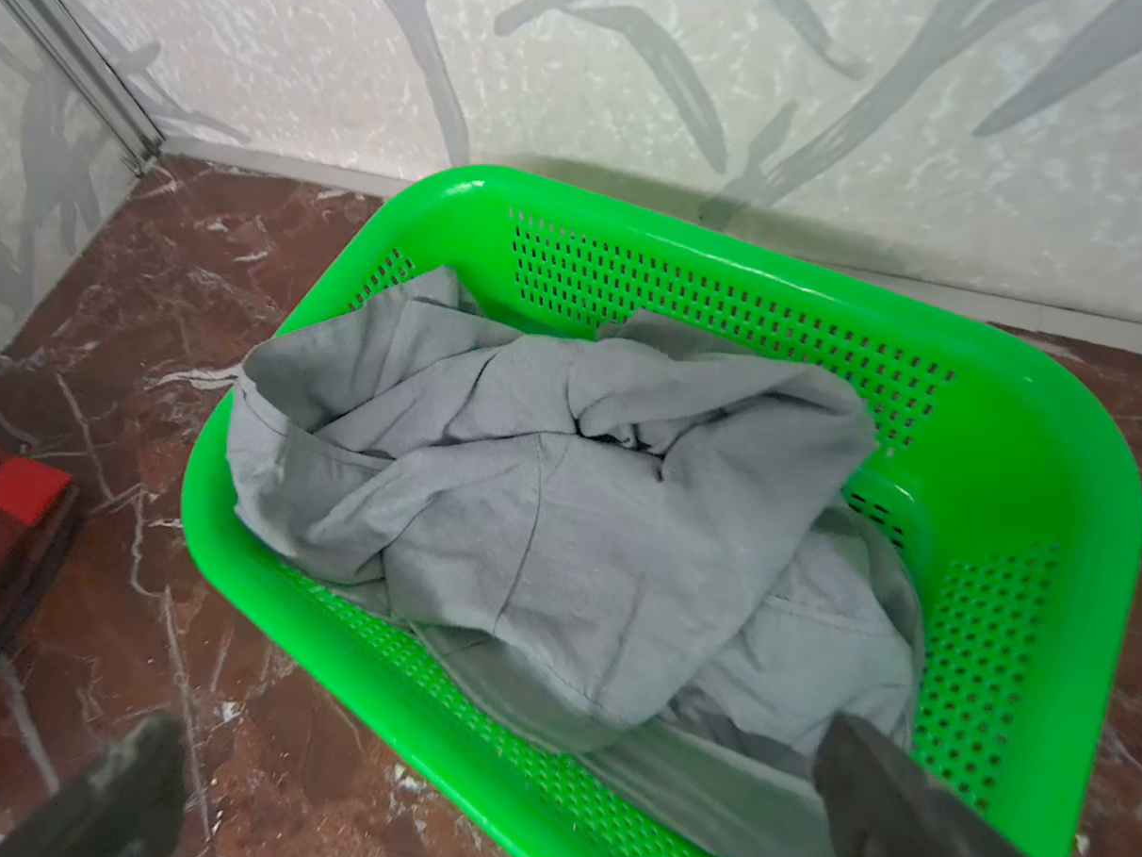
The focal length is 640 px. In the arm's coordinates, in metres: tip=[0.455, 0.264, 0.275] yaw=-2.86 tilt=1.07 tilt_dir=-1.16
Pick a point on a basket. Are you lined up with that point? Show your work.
Basket: pixel (998, 486)
Spot straight below the gripper: (608, 801)
Offset right in the image ≈ 0.190 m
Offset up in the image ≈ 0.109 m
Image right, in the arm's axes = (cos(yaw), sin(yaw)) = (cos(-2.86), sin(-2.86)) = (-0.961, -0.278)
Image up, in the arm's axes = (-sin(yaw), cos(yaw)) = (0.278, -0.961)
Move = offset right × image right + offset up × image up = 0.190 × (-0.961, -0.278) + 0.109 × (0.278, -0.961) = (-0.152, -0.158) m
Goal = tip + move = (0.455, 0.264) + (-0.152, -0.158) = (0.303, 0.106) m
Distance to move = √((-0.152)² + (-0.158)²) = 0.219 m
Lined up (within 0.02 m)? 0.219 ≥ 0.02, so no
